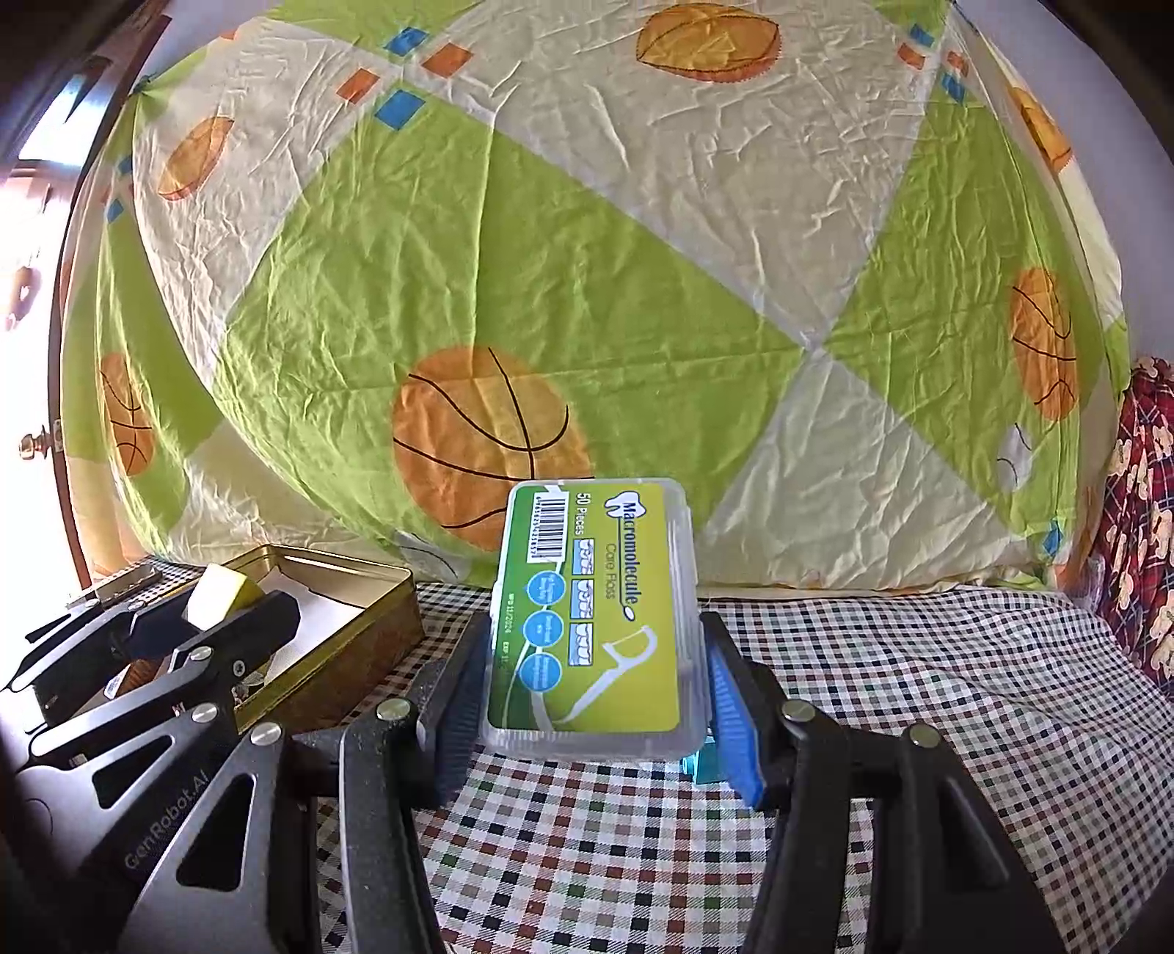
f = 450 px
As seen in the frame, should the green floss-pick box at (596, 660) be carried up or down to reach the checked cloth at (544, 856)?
down
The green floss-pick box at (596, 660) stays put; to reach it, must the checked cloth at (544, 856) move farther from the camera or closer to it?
closer
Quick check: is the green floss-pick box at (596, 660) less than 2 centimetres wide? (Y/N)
N
